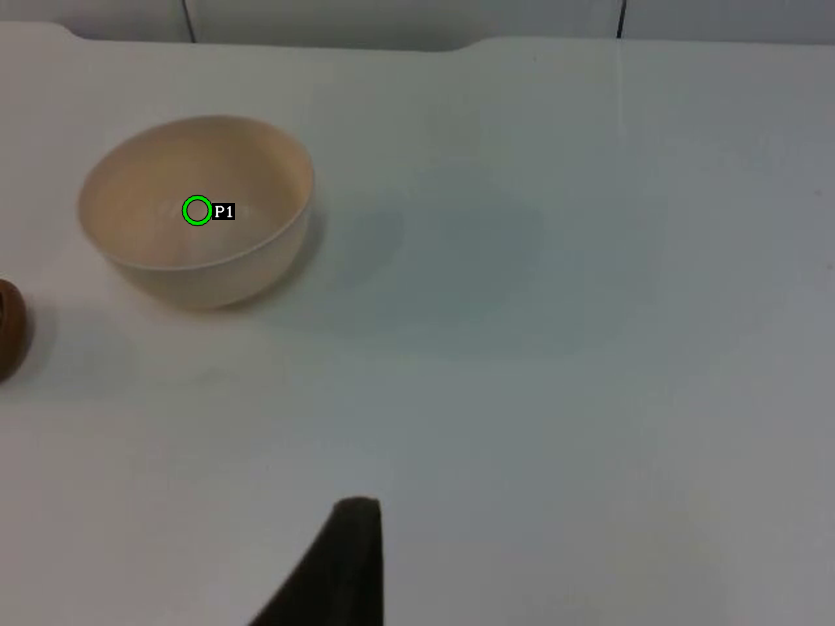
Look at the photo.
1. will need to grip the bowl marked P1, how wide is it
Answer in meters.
about 0.139 m
